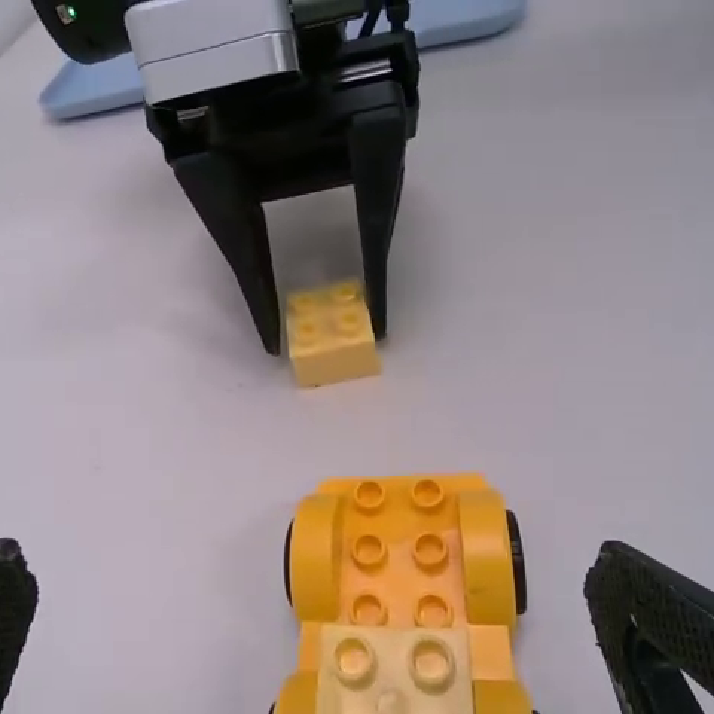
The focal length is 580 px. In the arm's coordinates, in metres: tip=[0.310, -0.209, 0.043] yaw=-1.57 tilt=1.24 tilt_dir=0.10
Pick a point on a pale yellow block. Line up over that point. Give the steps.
Pale yellow block: at (393, 674)
Spot straight below the gripper: (361, 653)
Gap right in the picture ≈ 0.006 m
Gap up in the picture ≈ -0.004 m
Picture right, in the arm's axes = (cos(yaw), sin(yaw)) = (cos(-1.57), sin(-1.57)) = (0.001, -1.000)
Picture up, in the arm's axes = (-sin(yaw), cos(yaw)) = (1.000, 0.001)
Move = gap right · picture right + gap up · picture up = 0.006 · (0.001, -1.000) + (-0.004) · (1.000, 0.001) = (-0.004, -0.006) m
New position = tip + move = (0.310, -0.209) + (-0.004, -0.006) = (0.306, -0.215) m
Distance to move = √((-0.004)² + (-0.006)²) = 0.007 m
Lined up before moving (within 0.02 m)? 0.007 < 0.02, so yes
